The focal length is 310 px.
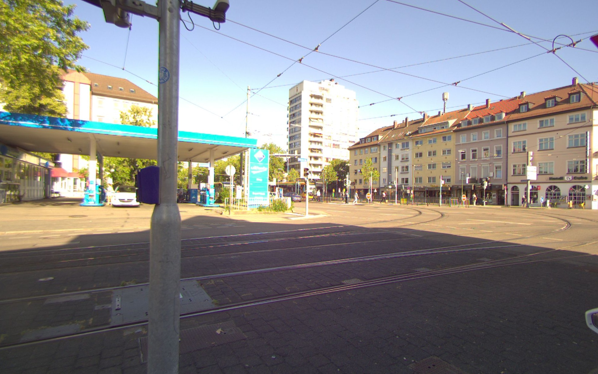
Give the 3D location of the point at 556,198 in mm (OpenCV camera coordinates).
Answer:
(40001, 1767, 47791)

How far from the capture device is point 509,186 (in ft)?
180

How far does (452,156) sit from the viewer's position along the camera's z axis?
63.5m

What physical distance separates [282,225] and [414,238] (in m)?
5.14

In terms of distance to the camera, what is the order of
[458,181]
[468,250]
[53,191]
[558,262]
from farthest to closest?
[458,181], [53,191], [468,250], [558,262]

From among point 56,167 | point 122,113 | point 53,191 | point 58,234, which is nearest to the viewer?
point 58,234

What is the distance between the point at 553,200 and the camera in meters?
48.6

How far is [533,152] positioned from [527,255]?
2205 inches

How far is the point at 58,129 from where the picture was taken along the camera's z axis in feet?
63.1

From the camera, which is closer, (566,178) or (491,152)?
(566,178)

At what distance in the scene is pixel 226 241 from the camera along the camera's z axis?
8153mm

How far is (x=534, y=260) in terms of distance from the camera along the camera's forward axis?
20.7 feet

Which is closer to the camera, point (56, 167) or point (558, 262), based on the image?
point (558, 262)

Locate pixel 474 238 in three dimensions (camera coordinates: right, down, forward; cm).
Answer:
(525, 147, 919)

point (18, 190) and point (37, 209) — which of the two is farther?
point (18, 190)

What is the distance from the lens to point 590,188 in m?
44.6

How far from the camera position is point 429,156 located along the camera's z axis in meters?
68.2

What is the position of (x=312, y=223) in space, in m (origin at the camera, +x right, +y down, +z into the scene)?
(0.57, 1.49, 13.22)

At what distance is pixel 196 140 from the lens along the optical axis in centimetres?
2279

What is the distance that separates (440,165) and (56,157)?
241 ft

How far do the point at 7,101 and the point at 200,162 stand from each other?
29.3 meters

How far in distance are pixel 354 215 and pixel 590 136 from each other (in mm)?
48472

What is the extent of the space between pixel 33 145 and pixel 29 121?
12158 mm
